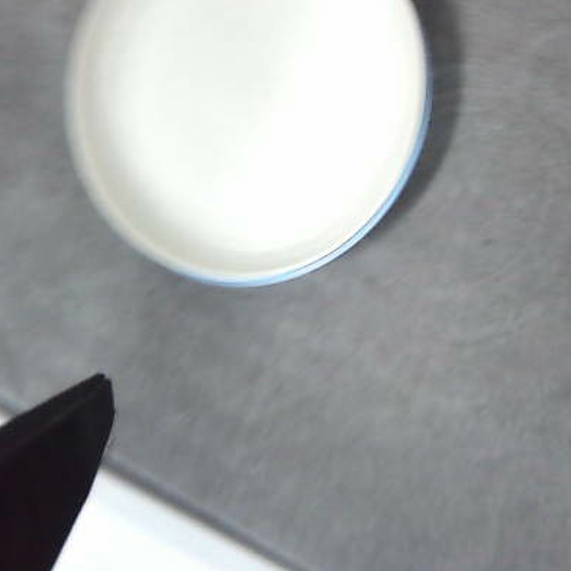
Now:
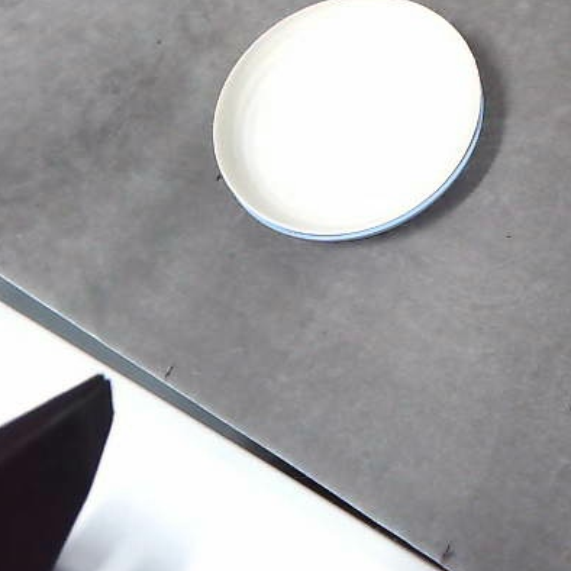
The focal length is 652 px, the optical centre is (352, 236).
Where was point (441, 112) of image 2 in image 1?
[374, 70]
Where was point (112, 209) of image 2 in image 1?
out of view
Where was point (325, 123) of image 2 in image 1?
[225, 99]
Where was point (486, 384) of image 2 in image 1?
[481, 444]
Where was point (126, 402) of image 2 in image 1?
hidden
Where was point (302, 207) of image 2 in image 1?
[218, 230]
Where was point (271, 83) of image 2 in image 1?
[142, 44]
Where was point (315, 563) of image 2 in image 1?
out of view
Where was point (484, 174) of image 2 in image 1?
[445, 152]
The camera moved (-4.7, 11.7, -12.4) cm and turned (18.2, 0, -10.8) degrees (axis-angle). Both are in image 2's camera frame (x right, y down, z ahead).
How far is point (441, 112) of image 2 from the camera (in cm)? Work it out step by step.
Same point in image 1: (374, 70)
Lens distortion: small
Without the rotation = (374, 70) rotated by (-18.2, 0, 10.8) degrees = (384, 286)
Shift in y = 286 − 112 = 174 px
Pixels from centre = 286 − 236 = 50 px
Depth = (focal length × move down − pixels from centre × move ahead) ÷ shift = (652 × 11.7 − 50 × (-12.4)) ÷ 174 = (7628.4 − (-620)) ÷ 174 = 8248.4 ÷ 174 = 47.4 cm
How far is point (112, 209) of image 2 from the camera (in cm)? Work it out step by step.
Same point in image 1: out of view, so can't triangulate
Depth ≈ 53.9 cm
